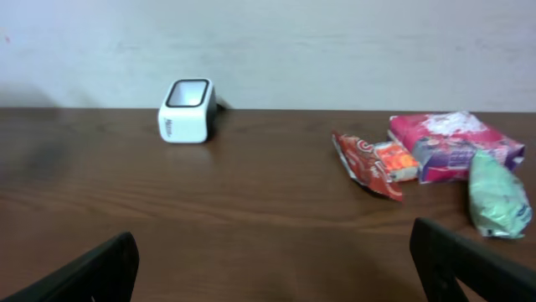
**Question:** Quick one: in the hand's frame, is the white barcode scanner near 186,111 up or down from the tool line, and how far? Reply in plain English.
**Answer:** For the arm to point straight at the white barcode scanner near 186,111, its up/down shift in the gripper frame is 6 cm down.

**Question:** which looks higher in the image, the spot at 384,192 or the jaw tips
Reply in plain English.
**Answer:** In the image, the spot at 384,192 appears higher than the jaw tips.

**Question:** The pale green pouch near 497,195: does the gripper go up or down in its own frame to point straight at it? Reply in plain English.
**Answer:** For pointing at the pale green pouch near 497,195, the required vertical shift in the gripper's frame is down.

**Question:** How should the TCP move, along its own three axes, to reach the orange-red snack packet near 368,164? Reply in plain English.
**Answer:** The hand-frame displacement from the fingertips to the orange-red snack packet near 368,164 is 14 cm right, 10 cm down and 25 cm forward.

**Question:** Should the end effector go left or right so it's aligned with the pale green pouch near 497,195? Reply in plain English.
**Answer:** Relative to the gripper, the pale green pouch near 497,195 is on the right.

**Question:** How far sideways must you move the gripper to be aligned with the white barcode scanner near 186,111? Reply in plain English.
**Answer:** The left/right gap between the gripper fingers and the white barcode scanner near 186,111 measures 14 cm left.

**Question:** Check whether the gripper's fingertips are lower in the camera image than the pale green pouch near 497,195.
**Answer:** Yes.

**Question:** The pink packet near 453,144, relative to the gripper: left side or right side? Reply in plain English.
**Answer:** In the photo, the pink packet near 453,144 is found to the right of the gripper.

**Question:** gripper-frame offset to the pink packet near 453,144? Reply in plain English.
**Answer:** The hand-frame displacement from the fingertips to the pink packet near 453,144 is 25 cm right, 7 cm down and 26 cm forward.

